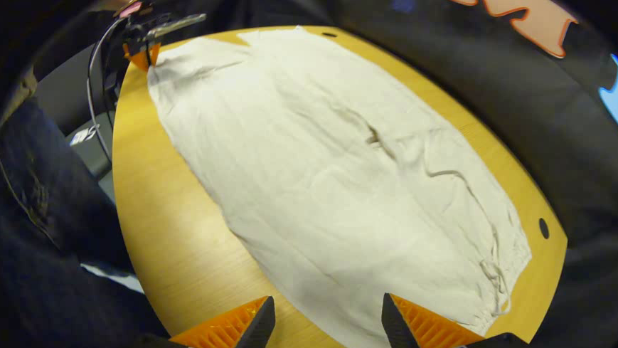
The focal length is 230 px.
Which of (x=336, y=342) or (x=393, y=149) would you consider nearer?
(x=336, y=342)

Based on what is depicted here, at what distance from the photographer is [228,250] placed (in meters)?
0.186

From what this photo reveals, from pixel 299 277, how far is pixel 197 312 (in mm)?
102

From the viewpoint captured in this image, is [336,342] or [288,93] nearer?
[336,342]

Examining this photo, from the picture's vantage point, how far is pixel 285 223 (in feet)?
0.663

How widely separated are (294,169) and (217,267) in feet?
0.441

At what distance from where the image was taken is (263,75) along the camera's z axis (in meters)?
0.373

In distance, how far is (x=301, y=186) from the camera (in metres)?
0.226

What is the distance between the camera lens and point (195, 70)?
1.227 ft

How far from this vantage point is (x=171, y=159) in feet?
0.805

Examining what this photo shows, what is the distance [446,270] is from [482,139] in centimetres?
33.5

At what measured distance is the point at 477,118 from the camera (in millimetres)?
412

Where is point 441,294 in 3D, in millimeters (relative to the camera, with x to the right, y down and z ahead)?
(124, 125, 157)

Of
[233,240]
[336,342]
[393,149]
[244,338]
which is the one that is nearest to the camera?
[244,338]

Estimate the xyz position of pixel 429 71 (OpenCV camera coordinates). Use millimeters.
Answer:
(314, -332, 499)

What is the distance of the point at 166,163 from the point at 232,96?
15.6 cm

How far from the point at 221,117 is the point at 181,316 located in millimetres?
271

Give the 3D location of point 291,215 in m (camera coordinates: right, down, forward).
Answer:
(-0.016, 0.044, 0.207)

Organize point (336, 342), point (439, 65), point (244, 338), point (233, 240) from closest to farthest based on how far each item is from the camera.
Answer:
point (244, 338) < point (336, 342) < point (233, 240) < point (439, 65)

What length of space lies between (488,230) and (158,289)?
0.375 m

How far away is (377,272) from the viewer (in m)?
0.175

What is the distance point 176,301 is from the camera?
14.9cm
